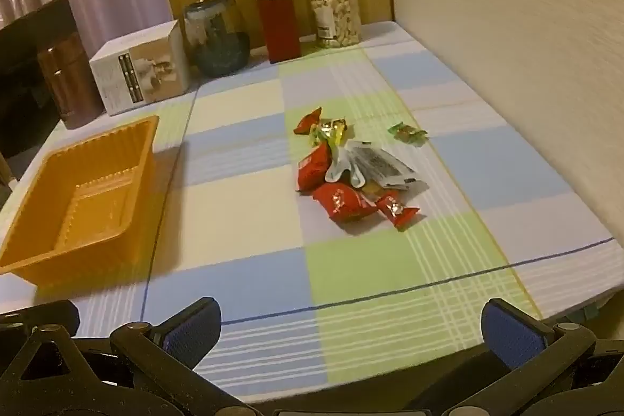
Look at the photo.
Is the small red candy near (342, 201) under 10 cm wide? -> yes
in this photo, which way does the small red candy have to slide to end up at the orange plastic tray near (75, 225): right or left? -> left
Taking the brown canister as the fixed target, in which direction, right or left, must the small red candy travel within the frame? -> left
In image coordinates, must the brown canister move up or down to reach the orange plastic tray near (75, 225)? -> down
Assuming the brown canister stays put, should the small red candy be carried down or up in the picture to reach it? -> up
